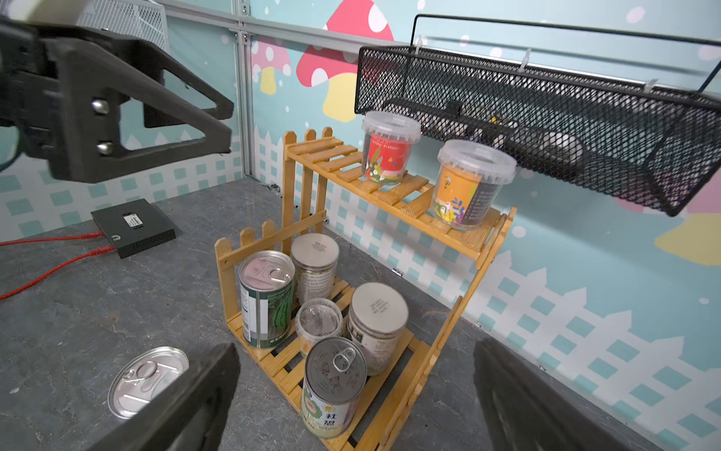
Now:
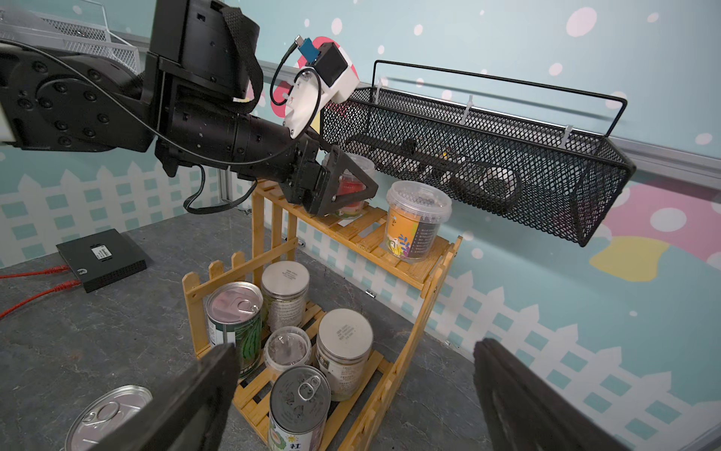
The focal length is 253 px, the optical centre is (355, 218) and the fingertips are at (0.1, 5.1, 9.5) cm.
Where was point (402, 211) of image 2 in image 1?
[460, 169]
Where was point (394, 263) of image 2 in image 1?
[444, 230]
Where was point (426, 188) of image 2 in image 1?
[482, 148]
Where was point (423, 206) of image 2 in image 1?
[485, 164]
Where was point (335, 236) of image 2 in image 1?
[376, 201]
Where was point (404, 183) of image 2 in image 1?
[458, 142]
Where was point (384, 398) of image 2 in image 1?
[426, 374]
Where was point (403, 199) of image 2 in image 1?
[462, 156]
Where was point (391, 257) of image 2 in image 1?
[441, 224]
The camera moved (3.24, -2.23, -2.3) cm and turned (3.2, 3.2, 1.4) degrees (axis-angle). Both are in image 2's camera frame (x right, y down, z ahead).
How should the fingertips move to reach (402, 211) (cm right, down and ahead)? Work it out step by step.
Same point in image 1: (460, 169)
Lens distortion: small
With the camera's turn undone = (460, 169) rotated by (-3.2, -3.2, -1.4) degrees = (442, 182)
Disparity in x = 442 - 402 = 40 px
Pixels from centre = 442 - 355 = 87 px
Depth = (focal length * move right - pixels from centre * move ahead) / disparity = (253 * 3.24 - 87 * (-2.3)) / 40 = (819.72 - (-200.1)) / 40 = 1019.82 / 40 = 25.5 cm
Right of the camera = (x - centre x) * depth / focal length = (402 - 355) * 25.5 / 253 = 4.7 cm
Down from the camera = (y - centre y) * depth / focal length = (211 - 218) * 25.5 / 253 = -0.7 cm
From the fingertips = (right, down, depth) - fingertips = (4.7, -0.7, 25.5) - (0.1, 5.1, 9.5) = (4.6, -5.8, 16.0) cm
Between the fingers? no
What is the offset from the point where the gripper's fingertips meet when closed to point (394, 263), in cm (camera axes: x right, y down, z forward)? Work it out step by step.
Same point in image 1: (444, 230)
Lens distortion: small
With the camera's turn undone = (444, 230) rotated by (-3.2, -3.2, -1.4) degrees = (429, 242)
Disparity in x = 429 - 394 = 35 px
Pixels from centre = 429 - 355 = 74 px
Depth = (focal length * move right - pixels from centre * move ahead) / disparity = (253 * 3.24 - 74 * (-2.3)) / 35 = (819.72 - (-170.2)) / 35 = 989.92 / 35 = 28.3 cm
Right of the camera ≈ 4.4 cm
Down from the camera ≈ 4.7 cm
From the fingertips = (right, down, depth) - fingertips = (4.4, 4.7, 28.3) - (0.1, 5.1, 9.5) = (4.3, -0.4, 18.8) cm
Between the fingers? no
